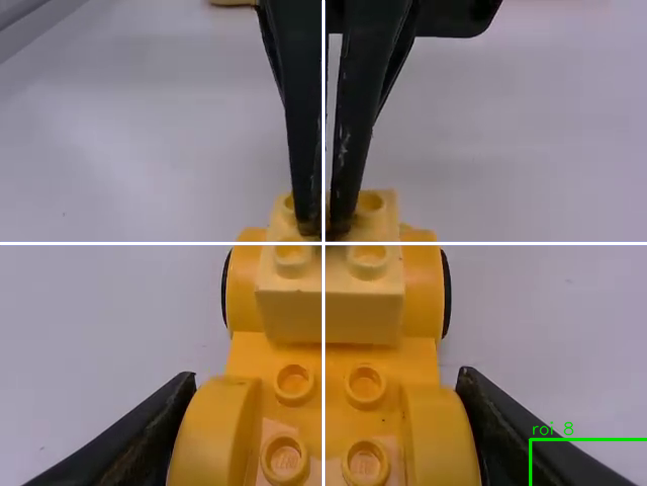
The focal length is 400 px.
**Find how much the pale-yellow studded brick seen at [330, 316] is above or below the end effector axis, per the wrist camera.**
Move 22 mm up.

